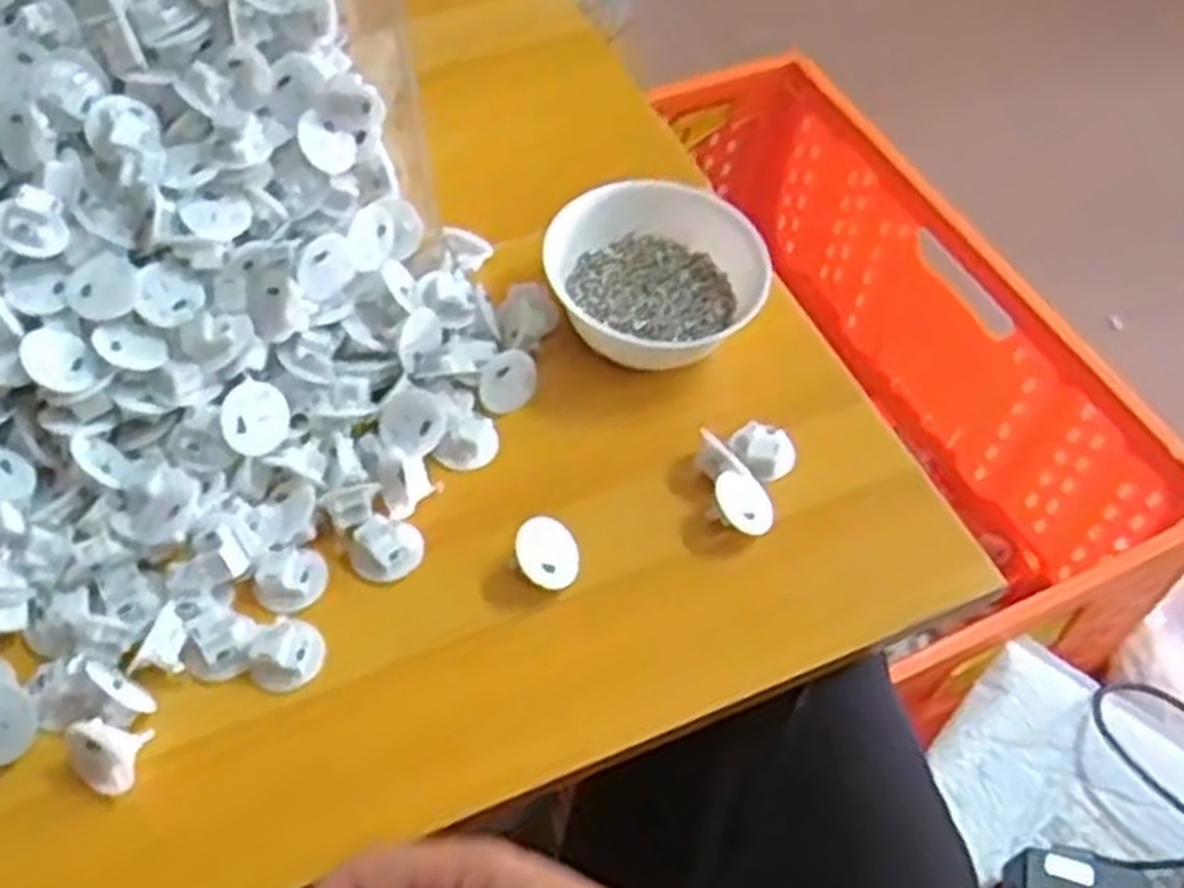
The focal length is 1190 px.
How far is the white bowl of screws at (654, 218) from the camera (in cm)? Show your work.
Edges: (544, 275), (773, 275)
Real size ~ 12.3 cm
Size in pixels = 773 - 544 = 229 px
Depth = focal length * real size / size in pixels = 1190 * 12.3 / 229 = 63.9 cm
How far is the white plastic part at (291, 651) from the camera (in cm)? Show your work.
Edges: (246, 654), (326, 654)
Real size ~ 3.5 cm
Size in pixels = 326 - 246 = 80 px
Depth = focal length * real size / size in pixels = 1190 * 3.5 / 80 = 52.1 cm
